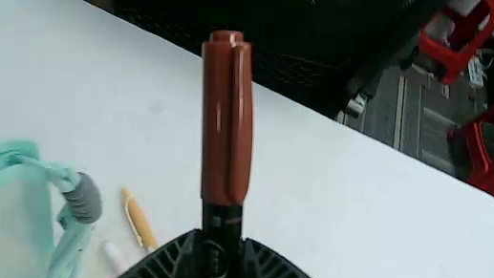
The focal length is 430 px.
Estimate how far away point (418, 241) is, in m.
0.496
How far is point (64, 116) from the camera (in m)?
0.440
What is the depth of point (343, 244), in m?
0.463
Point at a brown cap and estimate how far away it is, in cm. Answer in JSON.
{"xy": [226, 55], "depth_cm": 11.3}
